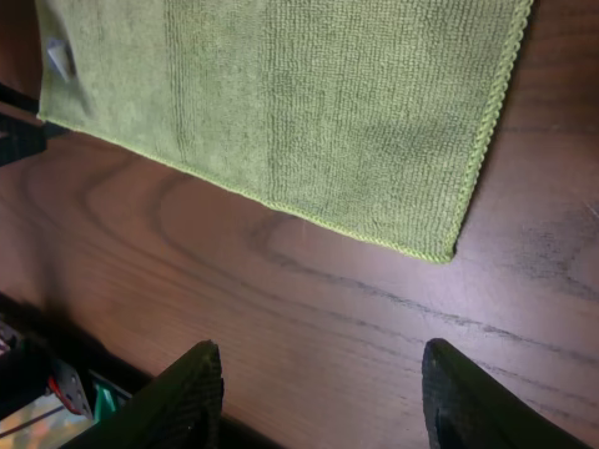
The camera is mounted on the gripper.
- How far is pixel <346, 149> from where the picture was taken? Measure in inches. Number only.
= 7
- the depth at pixel <256, 175>? Measure in inches. Number only.
= 8
- Is pixel <587, 404> in front of pixel <21, 141>, as seen from the camera? Write 1 for yes and 0 for no.
= 1
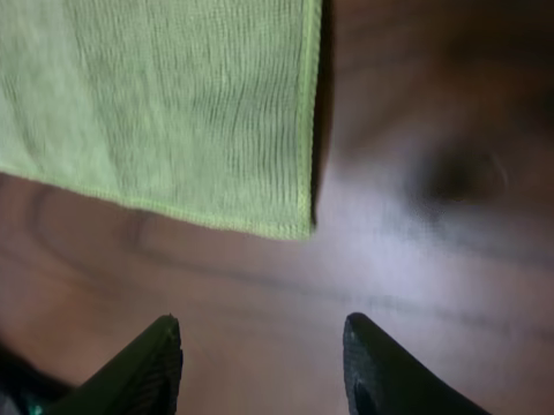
- How far is pixel <100, 54> from where the picture was taken? Measure in inches. Number only.
= 6
- the depth at pixel <537, 299>? Measure in inches. Number only.
= 4
- Is pixel <114, 143> in front of pixel <35, 161>, as seen from the camera? Write 1 for yes and 0 for no.
= 1
